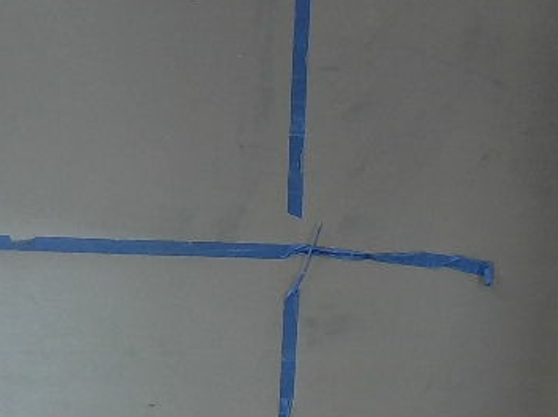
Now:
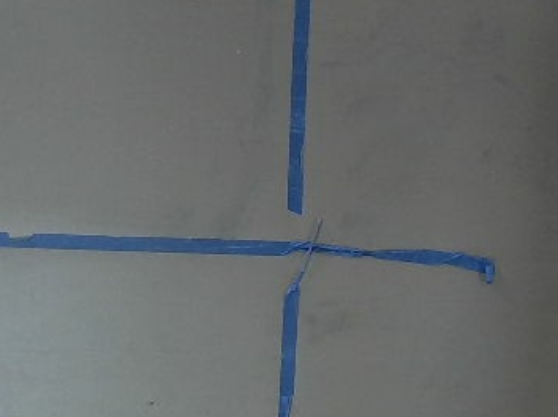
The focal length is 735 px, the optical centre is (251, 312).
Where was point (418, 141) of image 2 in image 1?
[417, 144]
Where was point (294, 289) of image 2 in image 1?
[294, 292]
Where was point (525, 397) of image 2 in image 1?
[524, 399]
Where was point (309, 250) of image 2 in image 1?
[308, 253]
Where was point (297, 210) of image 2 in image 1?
[297, 214]
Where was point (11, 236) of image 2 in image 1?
[13, 239]
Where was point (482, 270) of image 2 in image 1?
[481, 273]
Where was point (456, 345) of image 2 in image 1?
[455, 347]
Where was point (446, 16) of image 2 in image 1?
[445, 21]
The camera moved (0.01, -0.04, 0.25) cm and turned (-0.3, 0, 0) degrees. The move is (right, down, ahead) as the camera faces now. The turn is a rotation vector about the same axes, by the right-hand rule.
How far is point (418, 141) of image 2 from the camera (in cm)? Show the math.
In image 1: (417, 144)
Lens distortion: small
With the camera's turn undone = (417, 144) rotated by (0.3, 0, 0) degrees = (417, 140)
Shift in x = 417 − 418 = -1 px, too small to triangulate
Depth ≈ 48.1 cm
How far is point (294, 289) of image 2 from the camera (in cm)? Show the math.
In image 1: (294, 292)
Lens distortion: small
With the camera's turn undone = (294, 292) rotated by (0.3, 0, 0) degrees = (294, 288)
Shift in y = 288 − 289 = -1 px, too small to triangulate
Depth ≈ 49.5 cm
